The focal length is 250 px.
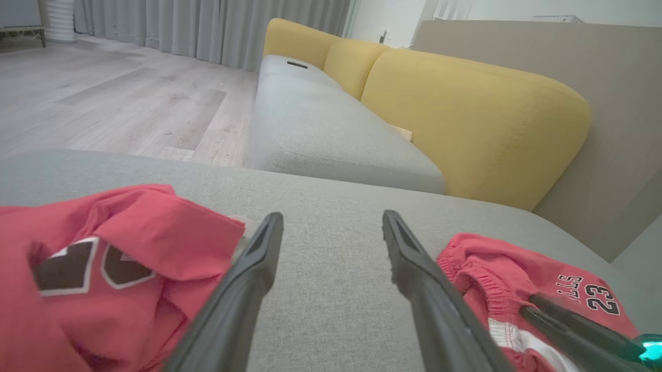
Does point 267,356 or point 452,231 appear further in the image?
point 452,231

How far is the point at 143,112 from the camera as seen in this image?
1.339 metres

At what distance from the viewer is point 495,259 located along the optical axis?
0.895 feet

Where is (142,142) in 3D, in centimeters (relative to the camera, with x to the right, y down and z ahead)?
(-82.7, -24.2, 108.5)

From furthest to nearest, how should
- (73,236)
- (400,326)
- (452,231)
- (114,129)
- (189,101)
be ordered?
(189,101), (114,129), (452,231), (400,326), (73,236)

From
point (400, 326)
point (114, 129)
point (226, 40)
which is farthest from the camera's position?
point (226, 40)

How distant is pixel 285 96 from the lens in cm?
95.6

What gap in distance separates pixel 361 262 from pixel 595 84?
3.244 feet

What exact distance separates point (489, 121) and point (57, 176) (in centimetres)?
91.8

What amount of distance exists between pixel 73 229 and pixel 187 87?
7.407 ft

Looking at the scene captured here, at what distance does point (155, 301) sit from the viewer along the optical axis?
14.7 centimetres

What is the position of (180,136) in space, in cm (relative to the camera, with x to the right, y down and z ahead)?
(-74.0, -30.1, 122.4)

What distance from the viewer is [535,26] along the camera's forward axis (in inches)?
36.55

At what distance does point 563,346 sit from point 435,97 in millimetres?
946

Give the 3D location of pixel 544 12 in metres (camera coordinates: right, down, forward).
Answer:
(1.016, -0.885, 1.139)

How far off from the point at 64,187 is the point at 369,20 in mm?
2887

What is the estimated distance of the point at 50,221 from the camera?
0.433 feet

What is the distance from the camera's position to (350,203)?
1.262 ft

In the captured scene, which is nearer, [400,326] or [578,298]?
[400,326]

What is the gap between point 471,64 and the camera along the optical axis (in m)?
0.891

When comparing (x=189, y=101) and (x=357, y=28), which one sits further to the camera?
(x=357, y=28)

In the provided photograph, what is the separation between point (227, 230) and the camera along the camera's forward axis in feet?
0.592

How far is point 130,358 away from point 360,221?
0.875ft
